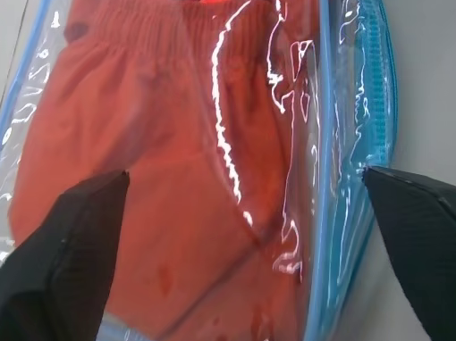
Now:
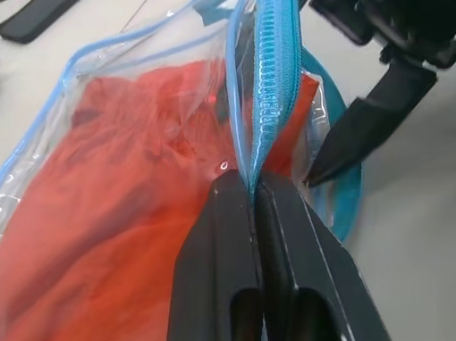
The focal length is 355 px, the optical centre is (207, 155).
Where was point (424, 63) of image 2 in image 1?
out of view
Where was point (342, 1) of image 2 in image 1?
out of view
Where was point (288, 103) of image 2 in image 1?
moved
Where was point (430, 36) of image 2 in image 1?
out of view
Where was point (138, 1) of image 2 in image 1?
out of view
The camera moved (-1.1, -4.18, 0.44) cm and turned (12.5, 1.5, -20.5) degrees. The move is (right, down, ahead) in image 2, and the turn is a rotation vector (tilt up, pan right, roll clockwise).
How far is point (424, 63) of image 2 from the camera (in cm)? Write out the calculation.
Same point in image 1: out of view, so can't triangulate
Estimated depth: about 15.6 cm
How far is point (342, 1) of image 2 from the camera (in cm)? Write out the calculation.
Same point in image 1: out of view, so can't triangulate
Estimated depth: about 15.8 cm
